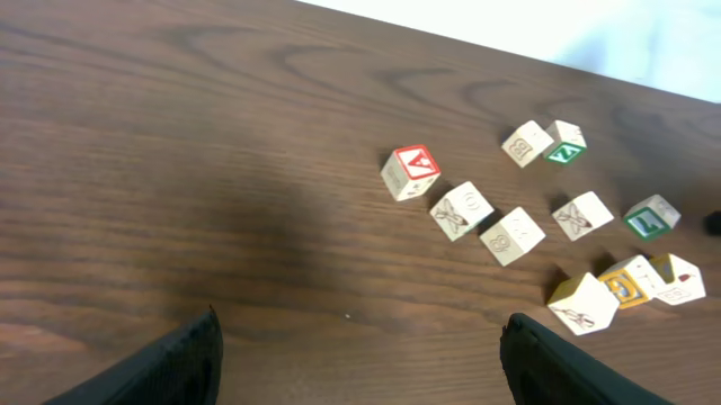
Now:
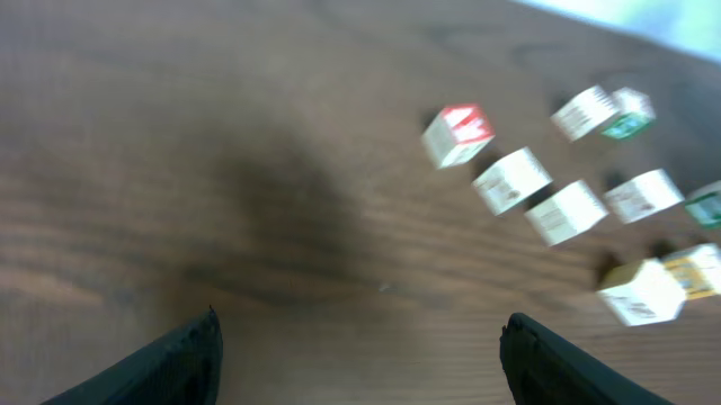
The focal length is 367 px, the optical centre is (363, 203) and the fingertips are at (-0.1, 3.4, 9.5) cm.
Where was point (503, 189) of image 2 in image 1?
[453, 218]
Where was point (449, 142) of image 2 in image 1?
[402, 180]
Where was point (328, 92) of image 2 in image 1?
[291, 140]
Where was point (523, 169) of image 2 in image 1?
[468, 200]
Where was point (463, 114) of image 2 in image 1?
[412, 154]
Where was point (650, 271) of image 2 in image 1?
[589, 284]
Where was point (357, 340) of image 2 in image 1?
[325, 367]
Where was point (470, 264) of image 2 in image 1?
[428, 289]
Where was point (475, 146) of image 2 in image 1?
[426, 182]
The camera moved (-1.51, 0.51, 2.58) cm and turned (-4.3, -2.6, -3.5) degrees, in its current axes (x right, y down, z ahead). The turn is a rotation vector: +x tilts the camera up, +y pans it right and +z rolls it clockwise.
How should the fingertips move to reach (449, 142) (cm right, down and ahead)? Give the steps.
Same point in image 1: (402, 180)
Lens distortion: small
Without the rotation = (402, 180) rotated by (4.3, 2.6, 3.5) degrees = (421, 155)
Disparity in x = 421 − 449 = -28 px
Pixels from centre = 421 − 363 = 58 px
Depth = (focal length × move right − pixels from centre × move ahead) / disparity = (367 × (-1.51) − 58 × 2.58) / (-28) = (-554.17 − 149.64) / (-28) = -703.81 / (-28) = 25.1 cm
Right of the camera = (x − centre x) × depth / focal length = (449 − 363) × 25.1 / 367 = 5.9 cm
Down from the camera = (y − centre y) × depth / focal length = (142 − 203) × 25.1 / 367 = -4.2 cm
Offset = (right, down, depth) − fingertips = (5.9, -4.2, 25.1) − (-0.1, 3.4, 9.5) = (6.0, -7.6, 15.6) cm
Between the fingers? no
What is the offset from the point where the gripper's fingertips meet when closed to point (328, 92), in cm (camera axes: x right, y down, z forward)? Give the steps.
Same point in image 1: (291, 140)
Lens distortion: small
Without the rotation = (291, 140) rotated by (4.3, 2.6, 3.5) degrees = (312, 108)
Disparity in x = 312 − 328 = -16 px
Pixels from centre = 312 − 363 = -51 px
Depth = (focal length × move right − pixels from centre × move ahead) / disparity = (367 × (-1.51) − (-51) × 2.58) / (-16) = (-554.17 − (-131.58)) / (-16) = -422.59 / (-16) = 26.4 cm
Right of the camera = (x − centre x) × depth / focal length = (328 − 363) × 26.4 / 367 = -2.5 cm
Down from the camera = (y − centre y) × depth / focal length = (92 − 203) × 26.4 / 367 = -8.0 cm
Offset = (right, down, depth) − fingertips = (-2.5, -8.0, 26.4) − (-0.1, 3.4, 9.5) = (-2.4, -11.4, 16.9) cm
Between the fingers? no
